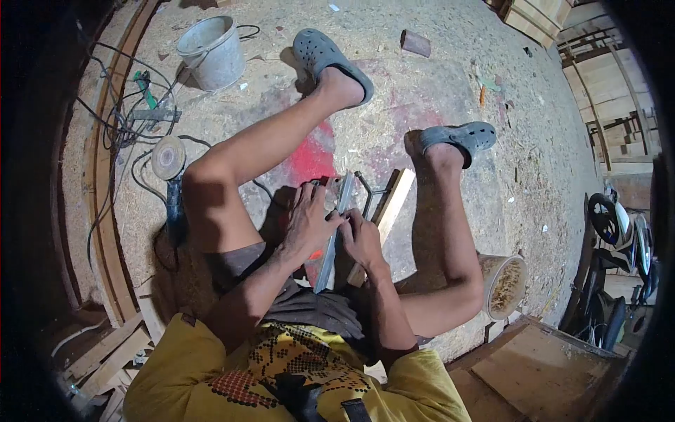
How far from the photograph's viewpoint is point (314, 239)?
0.39 metres

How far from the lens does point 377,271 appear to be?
44.6 cm

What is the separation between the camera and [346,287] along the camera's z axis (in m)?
0.56

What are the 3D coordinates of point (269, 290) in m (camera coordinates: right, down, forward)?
(-0.119, 0.146, 0.347)

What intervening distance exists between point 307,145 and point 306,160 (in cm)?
4.1

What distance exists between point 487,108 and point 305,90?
28.48 inches

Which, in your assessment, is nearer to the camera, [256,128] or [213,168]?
[213,168]

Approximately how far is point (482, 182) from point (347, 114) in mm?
524

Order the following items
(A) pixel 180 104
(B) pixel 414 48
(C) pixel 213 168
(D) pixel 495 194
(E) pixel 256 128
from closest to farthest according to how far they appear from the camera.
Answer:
(C) pixel 213 168, (E) pixel 256 128, (A) pixel 180 104, (B) pixel 414 48, (D) pixel 495 194

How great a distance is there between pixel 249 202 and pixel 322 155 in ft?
0.78

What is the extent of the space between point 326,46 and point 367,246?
1.690ft

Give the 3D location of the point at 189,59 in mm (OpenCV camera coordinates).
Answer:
(-378, -380, 352)

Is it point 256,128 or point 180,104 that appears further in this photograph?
point 180,104

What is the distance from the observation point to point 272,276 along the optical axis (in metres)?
0.35

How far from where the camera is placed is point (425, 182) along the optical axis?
0.62 metres

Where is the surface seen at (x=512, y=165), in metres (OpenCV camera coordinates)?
(0.749, -0.181, 0.686)

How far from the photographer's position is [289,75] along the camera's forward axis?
55.1cm

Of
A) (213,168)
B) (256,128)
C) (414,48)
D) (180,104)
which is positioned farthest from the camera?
(414,48)

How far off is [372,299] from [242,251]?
11.48 inches

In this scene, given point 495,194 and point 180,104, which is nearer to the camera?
point 180,104

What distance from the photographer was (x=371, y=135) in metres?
0.59

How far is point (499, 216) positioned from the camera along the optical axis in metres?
0.65

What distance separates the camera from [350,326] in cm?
43.5
